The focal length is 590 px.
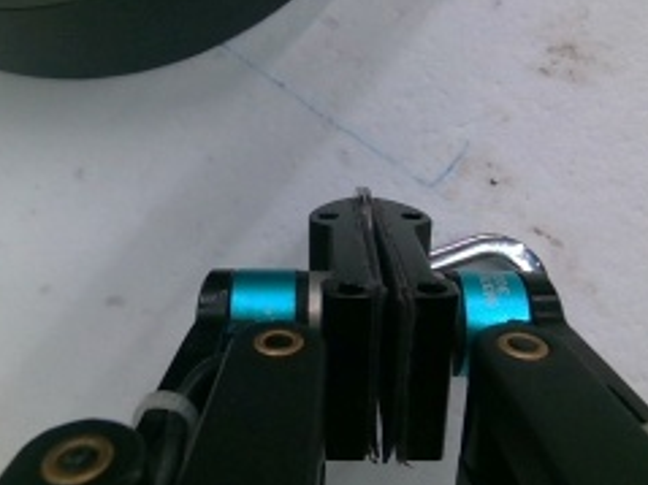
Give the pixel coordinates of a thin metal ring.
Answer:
(492, 253)

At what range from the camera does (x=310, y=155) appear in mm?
127

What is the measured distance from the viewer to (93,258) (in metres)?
0.126

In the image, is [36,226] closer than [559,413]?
No

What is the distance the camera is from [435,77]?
0.129 m

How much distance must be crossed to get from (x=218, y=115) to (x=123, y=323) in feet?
0.164

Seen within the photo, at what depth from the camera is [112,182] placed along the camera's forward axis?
0.129 metres

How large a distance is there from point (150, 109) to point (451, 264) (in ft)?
0.249

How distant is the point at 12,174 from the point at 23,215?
1.1cm

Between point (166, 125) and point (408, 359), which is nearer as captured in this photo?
point (408, 359)

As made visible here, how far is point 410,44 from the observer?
0.429 feet

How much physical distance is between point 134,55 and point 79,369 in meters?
0.069

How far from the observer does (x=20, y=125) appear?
0.134m

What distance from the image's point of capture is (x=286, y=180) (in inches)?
4.98

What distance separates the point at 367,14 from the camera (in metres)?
0.133

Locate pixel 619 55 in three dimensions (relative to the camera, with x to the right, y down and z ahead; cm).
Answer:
(6.4, -4.1, 12.7)

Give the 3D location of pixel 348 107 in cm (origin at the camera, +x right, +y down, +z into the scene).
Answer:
(0.5, -3.0, 12.9)

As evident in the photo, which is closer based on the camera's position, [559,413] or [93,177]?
[559,413]
